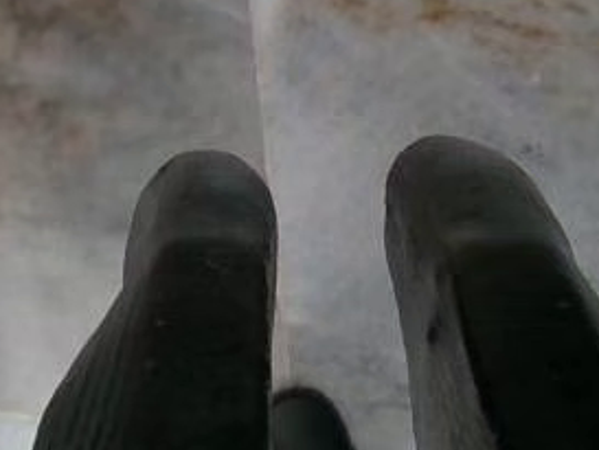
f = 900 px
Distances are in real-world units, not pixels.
The distance from the point at (x=244, y=55) to the point at (x=97, y=36) is 4.4in.
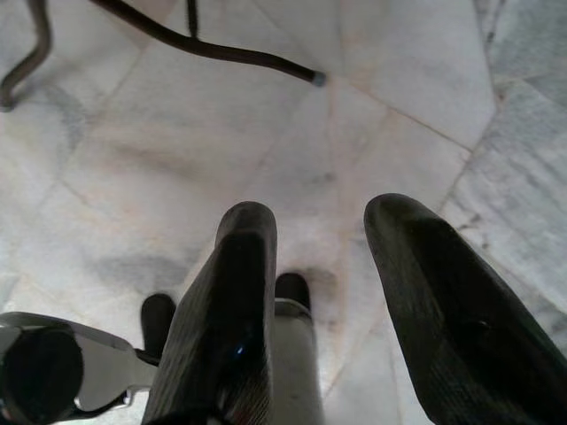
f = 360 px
The distance from the point at (x=128, y=106) to the point at (x=259, y=64) is 11.0in.
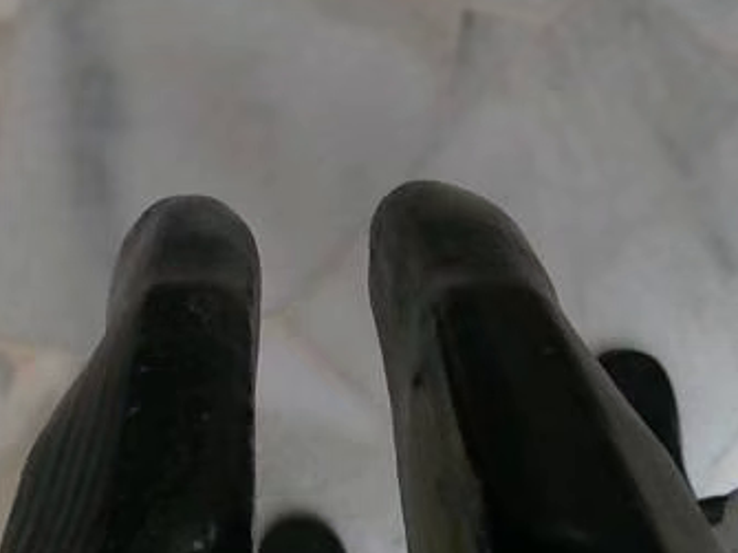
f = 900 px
The distance from the point at (x=518, y=38) to the point at (x=60, y=413) is 26.6in.
